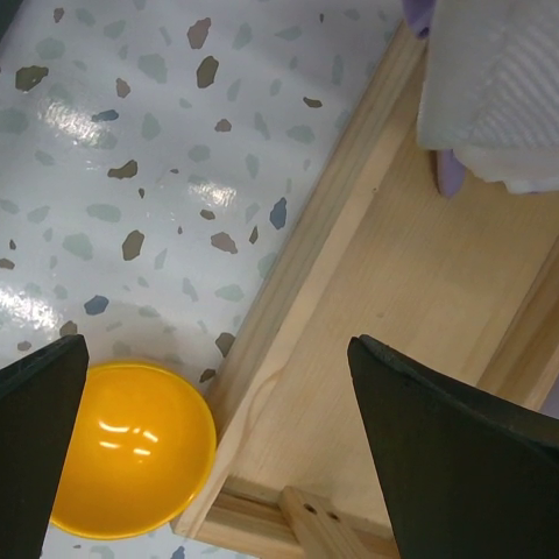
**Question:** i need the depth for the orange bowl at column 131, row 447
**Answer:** Approximately 29.8 centimetres.

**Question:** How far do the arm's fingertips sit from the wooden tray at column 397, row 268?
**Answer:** Approximately 24.3 centimetres.

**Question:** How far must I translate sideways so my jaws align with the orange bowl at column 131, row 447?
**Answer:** Left: 5.7 centimetres.

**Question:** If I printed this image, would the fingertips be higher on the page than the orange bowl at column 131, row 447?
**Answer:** Yes.

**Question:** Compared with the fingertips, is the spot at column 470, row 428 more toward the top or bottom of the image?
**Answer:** Bottom.

